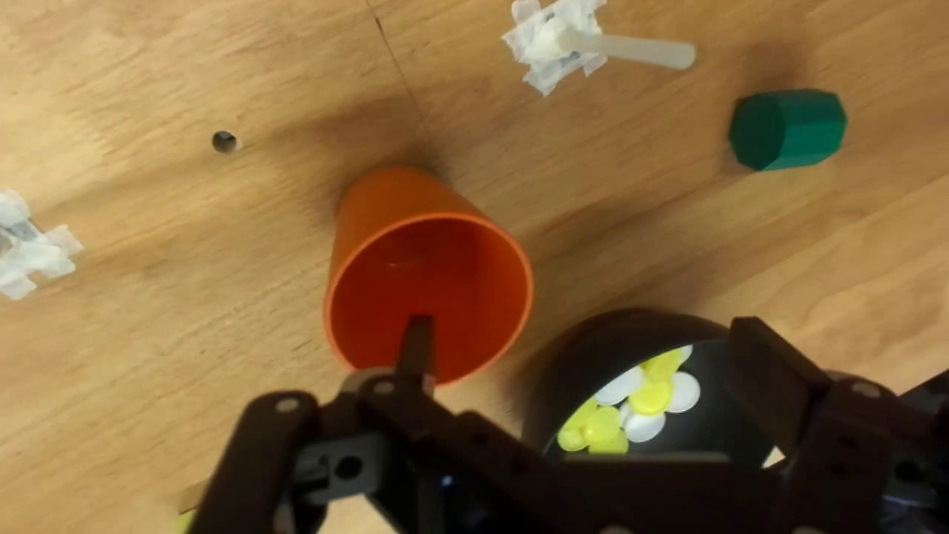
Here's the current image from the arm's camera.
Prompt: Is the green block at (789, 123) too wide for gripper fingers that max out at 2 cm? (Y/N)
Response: Y.

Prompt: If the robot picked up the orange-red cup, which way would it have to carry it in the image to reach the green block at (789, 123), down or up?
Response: Up.

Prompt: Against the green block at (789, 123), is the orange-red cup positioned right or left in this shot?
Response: Left.

